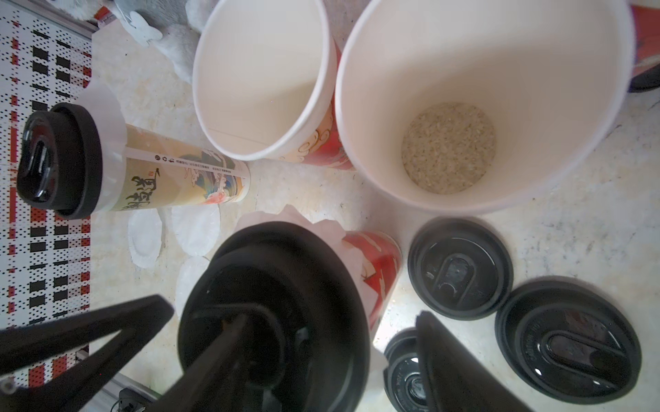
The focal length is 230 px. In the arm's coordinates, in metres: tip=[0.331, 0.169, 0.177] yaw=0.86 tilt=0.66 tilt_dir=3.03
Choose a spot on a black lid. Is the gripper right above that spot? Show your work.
Black lid: pixel (459, 261)
Going straight down, the gripper lands at: (333, 334)
Gap right in the image ≈ 0.058 m
Gap up in the image ≈ 0.009 m
Image right, in the arm's axes = (cos(yaw), sin(yaw)) = (cos(0.86), sin(0.86)) = (0.652, 0.758)
Image up, in the arm's axes = (-sin(yaw), cos(yaw)) = (-0.758, 0.652)
Move = gap right × image right + gap up × image up = 0.058 × (0.652, 0.758) + 0.009 × (-0.758, 0.652) = (0.031, 0.050) m
New position = tip + move = (0.331, 0.169) + (0.031, 0.050) = (0.362, 0.219) m
Distance to move = √(0.031² + 0.050²) = 0.059 m
Lined up (within 0.02 m)? 0.059 ≥ 0.02, so no
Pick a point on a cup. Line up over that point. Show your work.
Cup: pixel (266, 57)
Going straight down, the gripper lands at: (333, 334)
Gap right in the image ≈ -0.065 m
Gap up in the image ≈ 0.147 m
Image right, in the arm's axes = (cos(yaw), sin(yaw)) = (cos(0.86), sin(0.86)) = (0.652, 0.758)
Image up, in the arm's axes = (-sin(yaw), cos(yaw)) = (-0.758, 0.652)
Move = gap right × image right + gap up × image up = -0.065 × (0.652, 0.758) + 0.147 × (-0.758, 0.652) = (-0.154, 0.047) m
New position = tip + move = (0.331, 0.169) + (-0.154, 0.047) = (0.177, 0.216) m
Distance to move = √((-0.154)² + 0.047²) = 0.161 m
Lined up already (within 0.02 m)? 0.161 ≥ 0.02, so no
